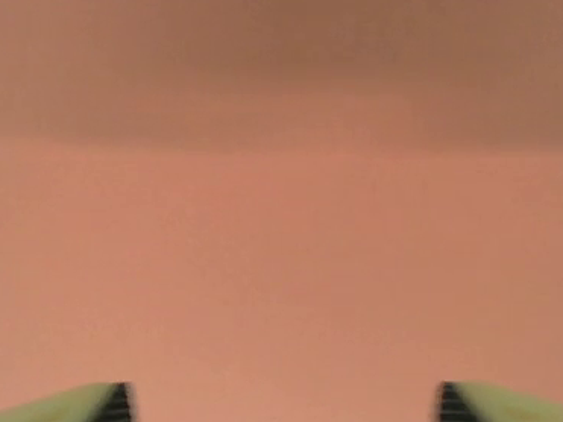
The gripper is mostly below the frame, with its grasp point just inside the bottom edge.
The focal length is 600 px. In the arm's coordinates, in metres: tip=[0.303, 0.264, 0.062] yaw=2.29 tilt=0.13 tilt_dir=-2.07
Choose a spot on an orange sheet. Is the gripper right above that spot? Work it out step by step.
Orange sheet: at (279, 132)
Spot straight below the gripper: (292, 262)
Error right in the picture ≈ -0.002 m
Error up in the picture ≈ 0.032 m
Picture right, in the arm's axes = (cos(yaw), sin(yaw)) = (cos(2.29), sin(2.29)) = (-0.659, 0.752)
Picture up, in the arm's axes = (-sin(yaw), cos(yaw)) = (-0.752, -0.659)
Move = error right * picture right + error up * picture up = -0.002 * (-0.659, 0.752) + 0.032 * (-0.752, -0.659) = (-0.023, -0.023) m
Target = tip + move = (0.303, 0.264) + (-0.023, -0.023) = (0.280, 0.241) m
Distance to move = sqrt((-0.023)^2 + (-0.023)^2) = 0.033 m
Lined up (within 0.02 m)? 0.033 >= 0.02, so no
